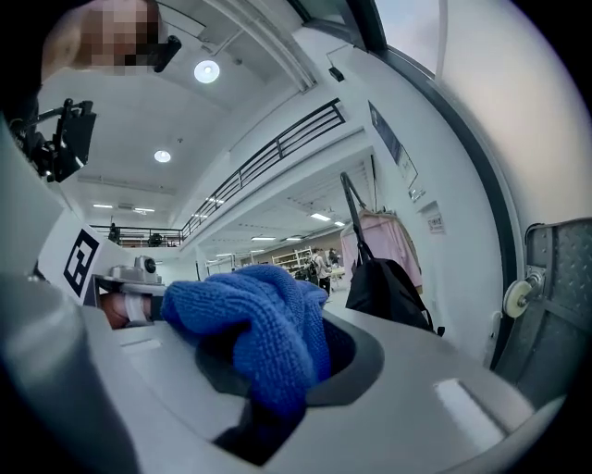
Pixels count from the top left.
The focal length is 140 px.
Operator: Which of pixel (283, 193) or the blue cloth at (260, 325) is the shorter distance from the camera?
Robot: the blue cloth at (260, 325)
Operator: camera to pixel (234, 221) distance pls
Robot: 10.3 feet
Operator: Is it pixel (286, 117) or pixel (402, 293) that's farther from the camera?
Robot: pixel (286, 117)
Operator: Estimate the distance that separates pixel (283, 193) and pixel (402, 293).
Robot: 7.6 feet
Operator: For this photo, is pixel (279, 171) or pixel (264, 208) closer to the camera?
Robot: pixel (279, 171)
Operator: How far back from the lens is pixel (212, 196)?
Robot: 12.8 feet
